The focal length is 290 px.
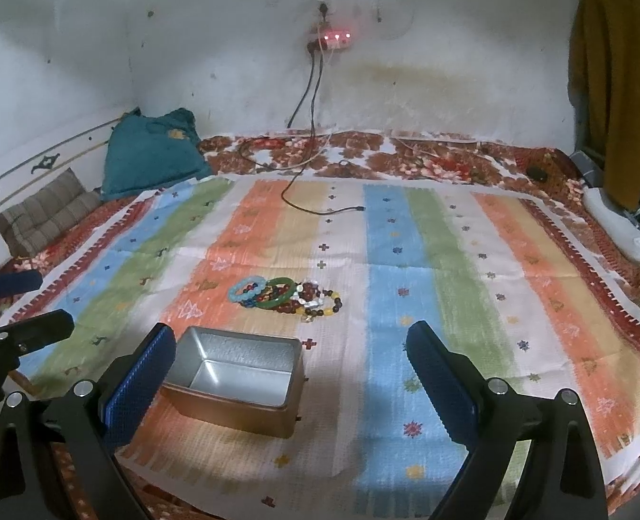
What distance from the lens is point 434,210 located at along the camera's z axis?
27.22 inches

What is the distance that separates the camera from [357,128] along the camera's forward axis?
3.521 ft

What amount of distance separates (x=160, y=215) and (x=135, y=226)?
75 millimetres

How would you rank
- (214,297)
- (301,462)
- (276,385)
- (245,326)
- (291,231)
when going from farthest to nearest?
(291,231)
(214,297)
(245,326)
(276,385)
(301,462)

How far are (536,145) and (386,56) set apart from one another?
2.463 ft

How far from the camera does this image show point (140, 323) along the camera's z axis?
38.7 centimetres

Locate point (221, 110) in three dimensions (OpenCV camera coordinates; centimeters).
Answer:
(-41.9, -64.7, 109.5)

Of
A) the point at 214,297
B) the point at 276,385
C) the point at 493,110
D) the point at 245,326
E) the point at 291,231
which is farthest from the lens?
the point at 493,110

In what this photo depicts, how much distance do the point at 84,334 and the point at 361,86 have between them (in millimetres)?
1148

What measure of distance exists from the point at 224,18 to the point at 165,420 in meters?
1.34

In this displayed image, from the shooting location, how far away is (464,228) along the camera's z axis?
0.62 metres

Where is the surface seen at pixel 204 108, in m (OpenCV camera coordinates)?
(-0.502, -0.670, 1.096)

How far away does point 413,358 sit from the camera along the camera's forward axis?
0.11 meters

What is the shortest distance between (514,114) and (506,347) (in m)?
1.05

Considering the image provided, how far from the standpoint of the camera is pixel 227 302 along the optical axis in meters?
0.44

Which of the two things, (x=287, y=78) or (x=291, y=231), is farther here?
(x=287, y=78)

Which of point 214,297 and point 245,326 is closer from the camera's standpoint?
point 245,326

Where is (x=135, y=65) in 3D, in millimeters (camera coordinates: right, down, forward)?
(-882, -950, 976)

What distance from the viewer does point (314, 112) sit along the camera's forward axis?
1.06m

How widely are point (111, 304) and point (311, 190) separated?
569mm

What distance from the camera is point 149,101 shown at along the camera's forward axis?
1.08m

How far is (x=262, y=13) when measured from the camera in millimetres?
834

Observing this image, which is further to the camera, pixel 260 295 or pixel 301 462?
pixel 260 295
